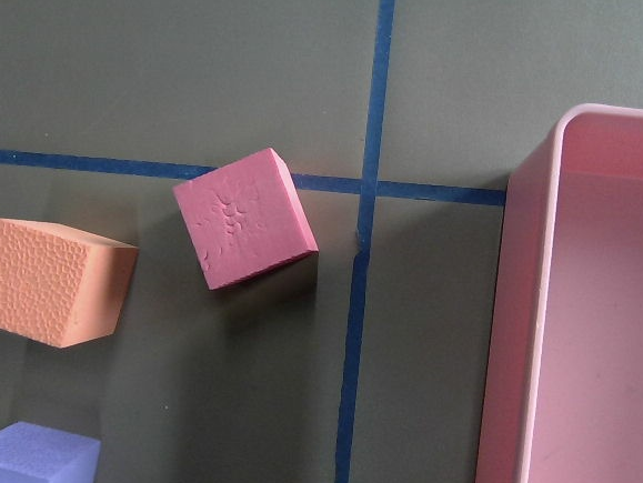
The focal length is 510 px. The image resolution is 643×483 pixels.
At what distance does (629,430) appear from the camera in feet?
1.03

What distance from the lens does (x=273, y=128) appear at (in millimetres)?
341

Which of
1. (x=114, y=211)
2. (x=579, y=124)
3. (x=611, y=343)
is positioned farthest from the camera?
(x=114, y=211)

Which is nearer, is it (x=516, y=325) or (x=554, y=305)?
(x=516, y=325)

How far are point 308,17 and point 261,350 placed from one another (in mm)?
223

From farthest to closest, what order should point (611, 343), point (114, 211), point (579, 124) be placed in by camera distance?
point (114, 211), point (611, 343), point (579, 124)

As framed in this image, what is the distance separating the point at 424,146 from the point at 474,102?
4.2 cm

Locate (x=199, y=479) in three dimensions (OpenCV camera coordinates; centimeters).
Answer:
(-8.0, 15.6, 33.9)

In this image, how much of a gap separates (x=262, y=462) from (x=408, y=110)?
0.815 ft

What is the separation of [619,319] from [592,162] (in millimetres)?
100

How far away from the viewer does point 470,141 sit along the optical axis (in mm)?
331

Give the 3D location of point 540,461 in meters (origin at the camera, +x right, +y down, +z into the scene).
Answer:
(0.136, 0.137, 0.319)

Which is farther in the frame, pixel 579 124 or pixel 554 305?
pixel 554 305

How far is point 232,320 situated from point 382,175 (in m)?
0.14

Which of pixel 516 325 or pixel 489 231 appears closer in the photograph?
pixel 516 325

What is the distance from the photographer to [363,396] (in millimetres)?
332

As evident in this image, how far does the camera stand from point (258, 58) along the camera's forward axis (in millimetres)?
343

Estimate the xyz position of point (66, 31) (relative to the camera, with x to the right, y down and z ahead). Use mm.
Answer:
(-177, -146, 354)

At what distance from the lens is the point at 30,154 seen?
354mm

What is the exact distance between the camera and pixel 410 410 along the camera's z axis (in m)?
0.33

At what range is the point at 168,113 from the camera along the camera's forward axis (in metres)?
0.35

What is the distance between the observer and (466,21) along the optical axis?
1.092ft
